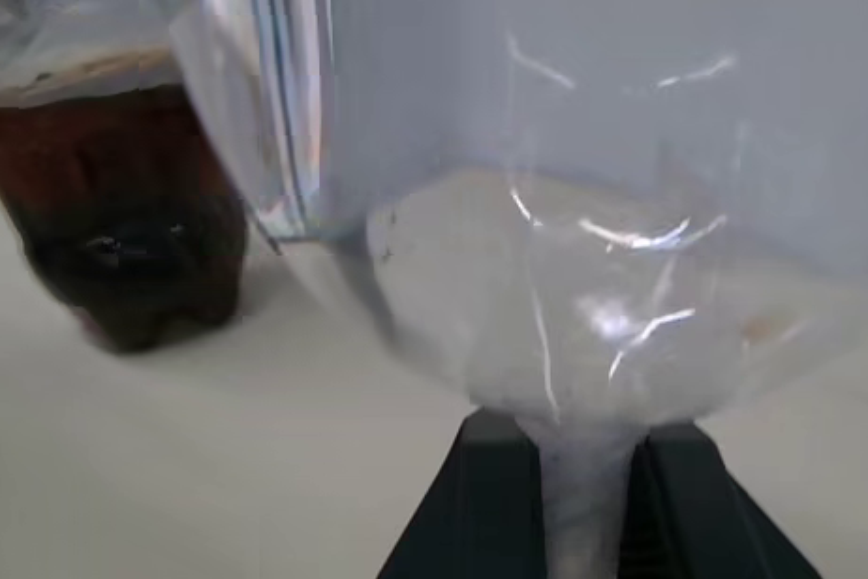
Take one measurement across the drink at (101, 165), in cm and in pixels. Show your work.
Real span ≈ 8.2 cm
Edge pixels: (58, 74), (177, 321)
Span in the image = √((177 − 58)² + (321 − 74)²) = 274 px
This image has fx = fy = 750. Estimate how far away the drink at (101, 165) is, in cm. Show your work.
Depth = focal length × real span ÷ span in the image = 750 × 8.2 ÷ 274 = 22.4 cm
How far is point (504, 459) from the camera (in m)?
0.07
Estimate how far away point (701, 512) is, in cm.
6.9
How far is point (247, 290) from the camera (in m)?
0.28
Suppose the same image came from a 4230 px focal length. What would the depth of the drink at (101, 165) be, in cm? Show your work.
Depth = focal length × real span ÷ span in the image = 4230 × 8.2 ÷ 274 = 126.6 cm
